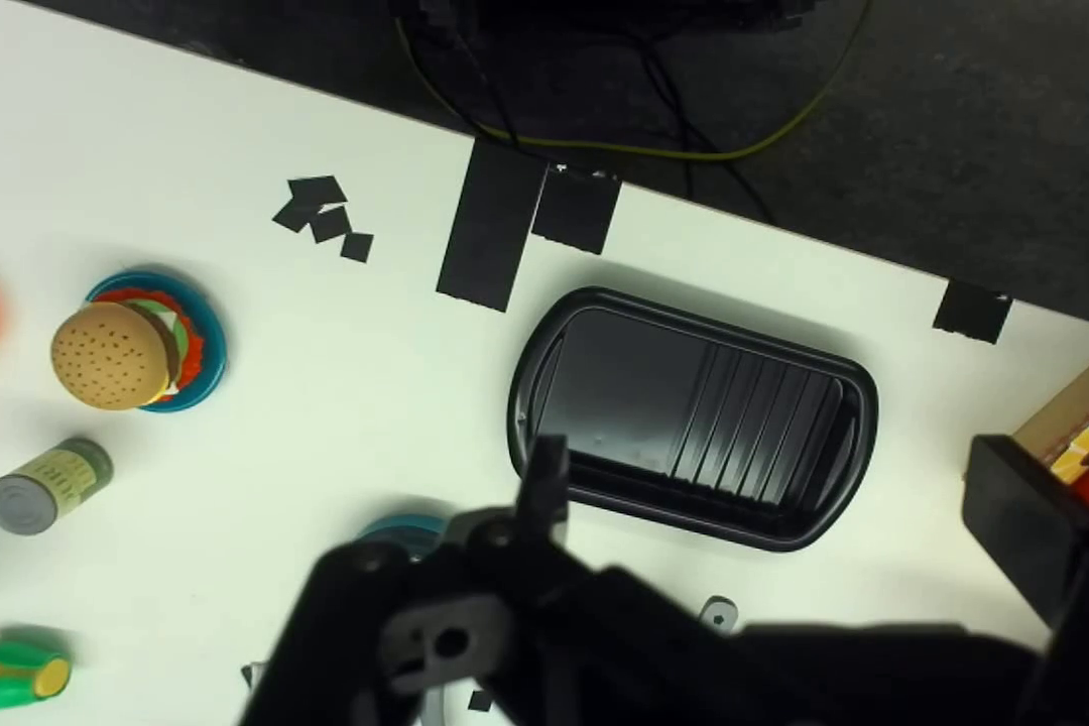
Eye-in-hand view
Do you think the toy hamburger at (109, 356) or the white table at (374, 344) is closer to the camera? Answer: I'd say the toy hamburger.
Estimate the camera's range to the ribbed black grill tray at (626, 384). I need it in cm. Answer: It's about 53.1cm away.
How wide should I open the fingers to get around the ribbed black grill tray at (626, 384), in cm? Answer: It's about 15.1cm across.
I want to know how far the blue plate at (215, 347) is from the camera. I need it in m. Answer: Roughly 0.503m from the viewpoint.
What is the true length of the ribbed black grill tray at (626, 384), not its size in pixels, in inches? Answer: 10.1in end to end.
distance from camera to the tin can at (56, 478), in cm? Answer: 48.7cm or so.
